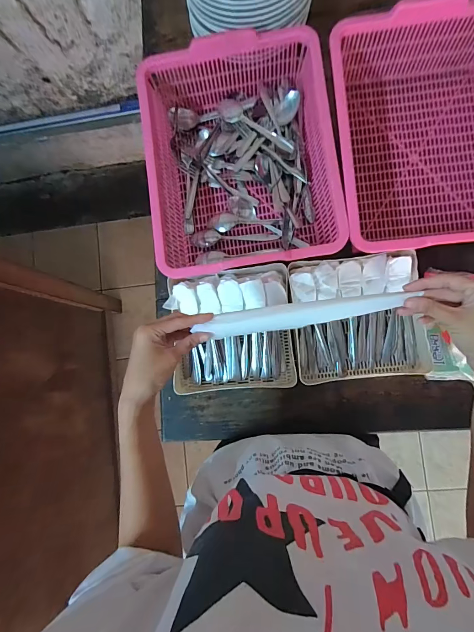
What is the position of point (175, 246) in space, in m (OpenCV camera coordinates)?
(-0.113, -0.127, 0.612)

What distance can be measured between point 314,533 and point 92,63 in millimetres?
1483

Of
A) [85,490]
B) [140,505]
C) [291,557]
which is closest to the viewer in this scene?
[291,557]

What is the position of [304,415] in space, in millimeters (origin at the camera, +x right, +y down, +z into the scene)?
(121, 181, 589)

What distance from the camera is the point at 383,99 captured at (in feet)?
2.096

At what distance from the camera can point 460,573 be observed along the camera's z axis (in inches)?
7.98

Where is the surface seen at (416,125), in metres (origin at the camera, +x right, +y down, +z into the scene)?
(0.337, -0.356, 0.640)

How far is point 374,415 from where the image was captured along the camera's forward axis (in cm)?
58.9

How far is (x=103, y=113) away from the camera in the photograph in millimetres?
1363

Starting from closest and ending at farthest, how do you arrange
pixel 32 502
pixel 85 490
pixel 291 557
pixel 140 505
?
pixel 291 557 → pixel 140 505 → pixel 32 502 → pixel 85 490

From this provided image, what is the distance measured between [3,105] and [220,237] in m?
1.292

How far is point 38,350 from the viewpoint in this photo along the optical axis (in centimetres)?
82.4

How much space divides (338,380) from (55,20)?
1303 mm

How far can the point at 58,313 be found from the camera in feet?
2.892

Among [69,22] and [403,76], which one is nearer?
[403,76]

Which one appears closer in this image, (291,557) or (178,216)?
(291,557)

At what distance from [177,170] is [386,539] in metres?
0.670

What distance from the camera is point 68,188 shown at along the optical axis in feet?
5.133

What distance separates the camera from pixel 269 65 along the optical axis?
2.028 ft

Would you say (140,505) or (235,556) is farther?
(140,505)

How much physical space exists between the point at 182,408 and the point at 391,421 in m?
0.384

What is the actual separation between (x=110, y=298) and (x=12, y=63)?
0.852 m

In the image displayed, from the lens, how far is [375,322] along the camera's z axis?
1.935 feet
